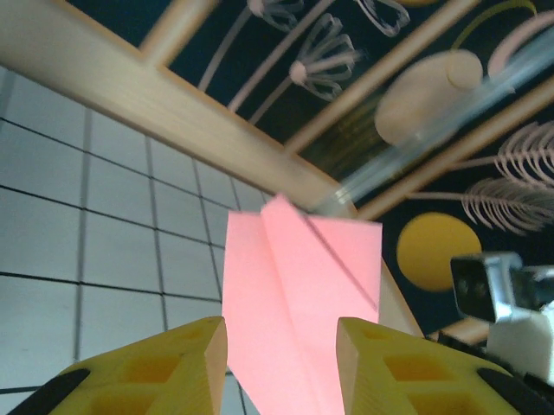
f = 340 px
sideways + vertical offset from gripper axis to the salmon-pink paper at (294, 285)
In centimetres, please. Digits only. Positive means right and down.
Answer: [1.0, 6.1]
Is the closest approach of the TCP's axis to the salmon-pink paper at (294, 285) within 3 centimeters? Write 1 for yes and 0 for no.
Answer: 0
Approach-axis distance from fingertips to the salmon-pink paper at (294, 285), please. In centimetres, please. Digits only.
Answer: 9.6
